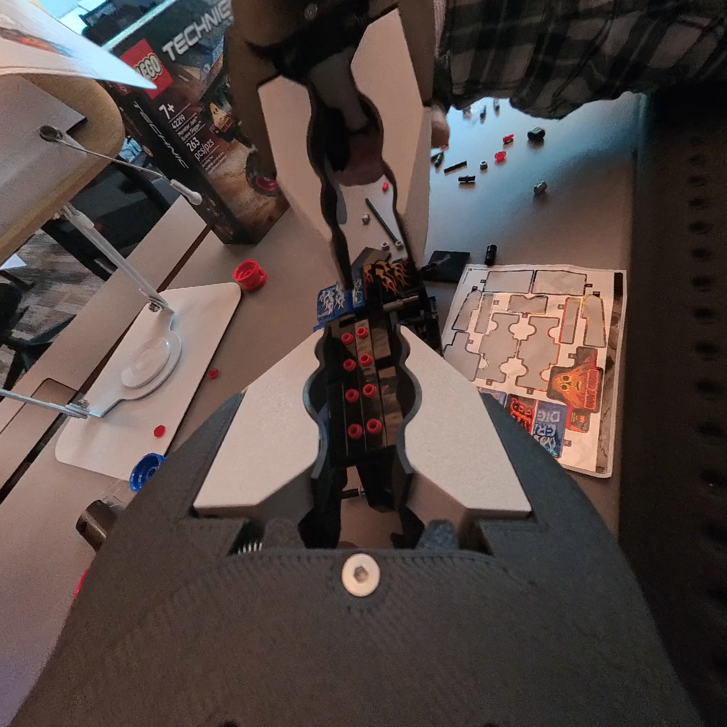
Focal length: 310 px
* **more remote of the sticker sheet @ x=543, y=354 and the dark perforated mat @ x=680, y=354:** sticker sheet
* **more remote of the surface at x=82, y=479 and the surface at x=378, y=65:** surface at x=82, y=479
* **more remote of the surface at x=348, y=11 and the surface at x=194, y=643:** surface at x=348, y=11
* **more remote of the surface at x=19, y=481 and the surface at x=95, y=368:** surface at x=95, y=368
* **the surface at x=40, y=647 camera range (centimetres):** 22.0
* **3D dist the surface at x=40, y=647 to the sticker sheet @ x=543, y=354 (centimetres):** 41.0
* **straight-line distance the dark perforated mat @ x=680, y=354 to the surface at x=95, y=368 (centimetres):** 54.8
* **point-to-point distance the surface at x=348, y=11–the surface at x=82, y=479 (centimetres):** 40.3
